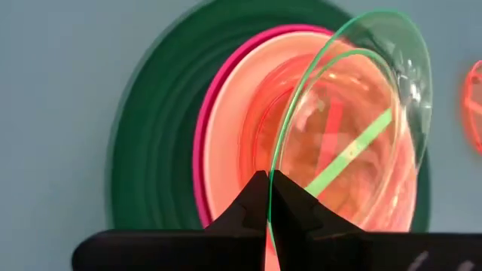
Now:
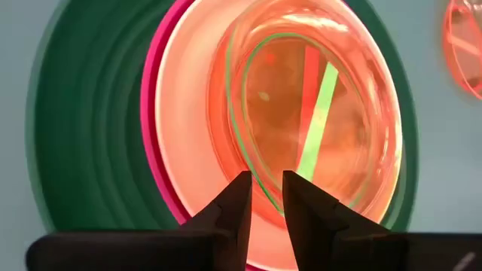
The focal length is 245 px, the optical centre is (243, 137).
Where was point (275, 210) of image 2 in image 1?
hidden
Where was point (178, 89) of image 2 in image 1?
[228, 124]
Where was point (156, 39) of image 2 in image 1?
[218, 81]
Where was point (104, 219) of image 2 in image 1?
[146, 227]
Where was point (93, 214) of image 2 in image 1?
[138, 221]
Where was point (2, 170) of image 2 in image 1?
[75, 171]
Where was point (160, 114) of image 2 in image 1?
[213, 143]
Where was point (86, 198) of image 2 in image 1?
[135, 206]
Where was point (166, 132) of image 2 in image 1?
[214, 160]
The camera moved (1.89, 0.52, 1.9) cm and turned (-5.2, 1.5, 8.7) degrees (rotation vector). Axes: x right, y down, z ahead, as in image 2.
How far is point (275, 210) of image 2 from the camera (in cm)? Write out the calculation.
In image 1: hidden, so can't triangulate
Depth by eye ~ 15.0 cm
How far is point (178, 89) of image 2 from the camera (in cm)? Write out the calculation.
In image 1: (228, 124)
Lens distortion: small
With the camera's turn undone = (228, 124) rotated by (5.2, -1.5, -8.7) degrees = (218, 105)
Parallax in x = 218 - 178 = 40 px
Pixels from centre = 218 - 243 = -25 px
Depth = (focal length * move right - pixels from centre * move ahead) / parallax = (245 * 1.89 - (-25) * 1.9) / 40 = (463.05 - (-47.5)) / 40 = 510.55 / 40 = 12.8 cm
